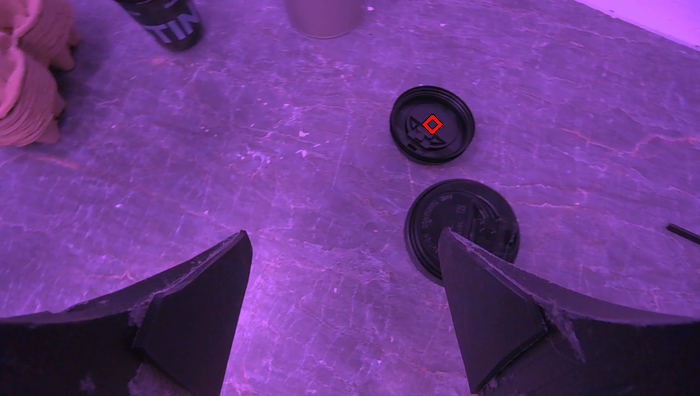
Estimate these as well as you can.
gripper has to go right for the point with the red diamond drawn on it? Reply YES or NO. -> YES.
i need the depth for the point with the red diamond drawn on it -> The camera is 15.7 inches from the point with the red diamond drawn on it.
